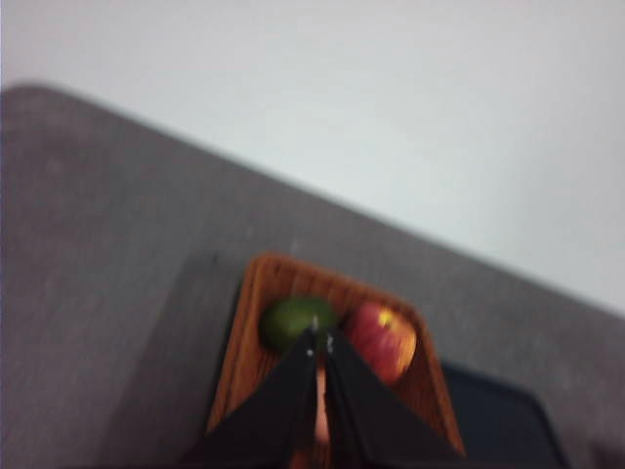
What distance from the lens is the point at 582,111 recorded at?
0.706 m

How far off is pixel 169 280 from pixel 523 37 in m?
0.590

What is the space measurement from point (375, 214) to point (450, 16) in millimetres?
334

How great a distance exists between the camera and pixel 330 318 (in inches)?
16.39

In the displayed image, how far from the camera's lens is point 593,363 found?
27.81 inches

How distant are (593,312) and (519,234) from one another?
0.238 m

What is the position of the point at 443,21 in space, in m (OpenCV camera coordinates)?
(0.169, -0.303, 0.635)

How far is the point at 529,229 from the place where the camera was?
0.821 metres

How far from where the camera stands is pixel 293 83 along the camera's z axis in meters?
0.681

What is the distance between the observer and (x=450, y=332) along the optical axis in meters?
0.603

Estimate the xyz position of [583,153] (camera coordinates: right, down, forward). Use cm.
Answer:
(43.0, -13.3, 74.3)

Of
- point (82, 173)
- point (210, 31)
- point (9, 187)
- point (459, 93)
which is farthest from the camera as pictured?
point (459, 93)

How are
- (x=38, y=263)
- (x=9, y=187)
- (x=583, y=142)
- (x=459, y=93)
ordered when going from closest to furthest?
1. (x=38, y=263)
2. (x=9, y=187)
3. (x=459, y=93)
4. (x=583, y=142)

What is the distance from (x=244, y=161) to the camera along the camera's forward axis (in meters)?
0.749

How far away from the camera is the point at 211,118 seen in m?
0.712

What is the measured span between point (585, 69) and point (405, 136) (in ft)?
0.920

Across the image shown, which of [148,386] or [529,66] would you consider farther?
[529,66]

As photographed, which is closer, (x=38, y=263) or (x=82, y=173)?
(x=38, y=263)

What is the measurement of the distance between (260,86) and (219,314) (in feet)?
1.275

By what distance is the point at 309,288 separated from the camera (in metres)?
0.465

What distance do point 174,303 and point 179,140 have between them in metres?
0.369

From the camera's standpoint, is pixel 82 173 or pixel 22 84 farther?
pixel 22 84

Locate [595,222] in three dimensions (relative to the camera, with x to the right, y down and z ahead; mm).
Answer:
(493, -21, 815)
